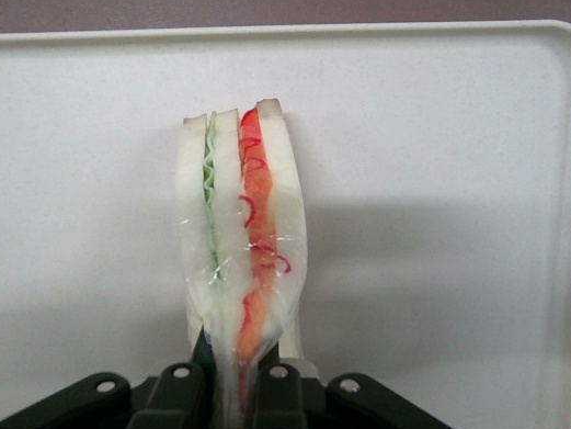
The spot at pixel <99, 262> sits 23 centimetres from the camera.
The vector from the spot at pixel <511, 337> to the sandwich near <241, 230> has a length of 20 centimetres.
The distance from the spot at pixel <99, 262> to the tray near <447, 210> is 19 centimetres.
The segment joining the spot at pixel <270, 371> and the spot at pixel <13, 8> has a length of 22 centimetres.
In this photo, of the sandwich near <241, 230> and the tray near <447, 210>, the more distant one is the tray.
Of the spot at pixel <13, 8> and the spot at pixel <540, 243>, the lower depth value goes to the spot at pixel <13, 8>.
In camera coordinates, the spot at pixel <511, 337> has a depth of 25 centimetres.
